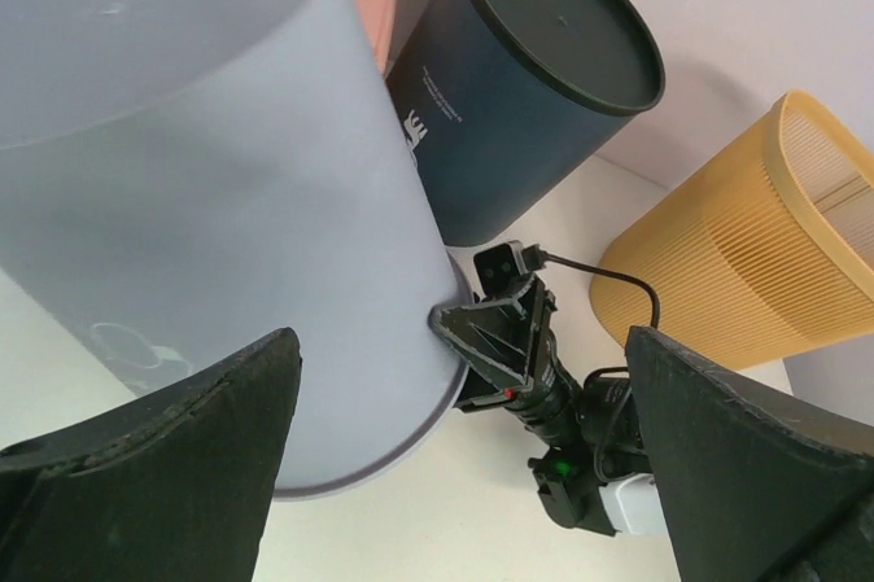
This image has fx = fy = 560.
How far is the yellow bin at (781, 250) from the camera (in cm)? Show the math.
True span ~ 23.2 cm
Edges: (701, 168), (846, 339)
Span in the image = sqrt((846 - 701)**2 + (339 - 168)**2) = 224 px
Depth = focal length * true span / span in the image = 560 * 23.2 / 224 = 58.0 cm
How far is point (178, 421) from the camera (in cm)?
8.7
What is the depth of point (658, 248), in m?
0.65
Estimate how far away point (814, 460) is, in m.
0.07
